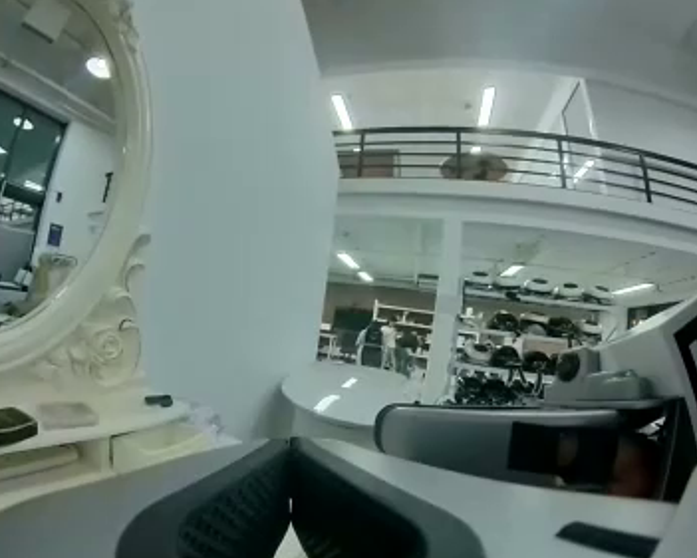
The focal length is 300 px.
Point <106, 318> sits 1.4 ft from the camera.
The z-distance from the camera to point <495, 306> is 12.5 ft.
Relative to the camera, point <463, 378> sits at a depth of 12.3 ft.
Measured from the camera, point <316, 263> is 5.7 ft away.
